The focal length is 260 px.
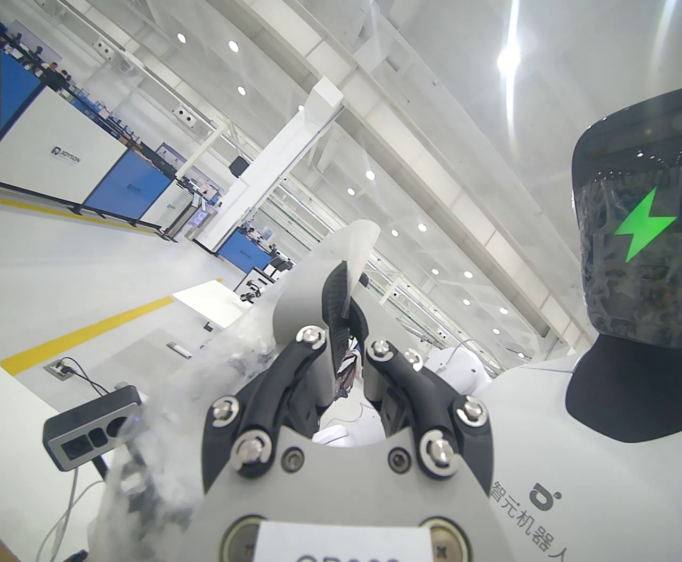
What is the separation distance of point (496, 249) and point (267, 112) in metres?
8.54

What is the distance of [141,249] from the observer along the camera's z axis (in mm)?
3531

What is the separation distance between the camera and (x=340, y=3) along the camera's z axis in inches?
240.44

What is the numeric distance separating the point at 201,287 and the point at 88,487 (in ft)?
4.80

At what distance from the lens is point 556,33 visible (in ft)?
13.74

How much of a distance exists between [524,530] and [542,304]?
34.888 ft

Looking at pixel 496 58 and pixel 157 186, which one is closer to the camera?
pixel 157 186

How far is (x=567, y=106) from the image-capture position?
16.465 feet

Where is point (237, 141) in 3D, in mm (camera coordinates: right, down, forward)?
(-3452, -4323, 7735)

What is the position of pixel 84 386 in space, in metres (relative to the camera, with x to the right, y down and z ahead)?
(-1.368, 0.546, 1.225)

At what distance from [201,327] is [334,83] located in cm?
718.6

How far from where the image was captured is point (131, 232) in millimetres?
3788

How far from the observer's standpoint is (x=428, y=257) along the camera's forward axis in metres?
10.27

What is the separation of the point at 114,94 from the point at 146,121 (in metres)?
0.96

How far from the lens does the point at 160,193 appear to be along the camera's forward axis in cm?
411.3

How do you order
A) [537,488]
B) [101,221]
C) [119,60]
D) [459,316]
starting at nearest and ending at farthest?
[537,488], [101,221], [119,60], [459,316]

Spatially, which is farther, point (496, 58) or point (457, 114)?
point (457, 114)

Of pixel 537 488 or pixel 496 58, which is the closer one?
pixel 537 488

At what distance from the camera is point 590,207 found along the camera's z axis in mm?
237

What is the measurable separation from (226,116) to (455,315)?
10754mm

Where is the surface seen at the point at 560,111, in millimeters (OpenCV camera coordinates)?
(4637, -3724, 5185)

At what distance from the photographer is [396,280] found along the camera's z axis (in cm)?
1035.6

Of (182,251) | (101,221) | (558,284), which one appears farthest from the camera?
(558,284)
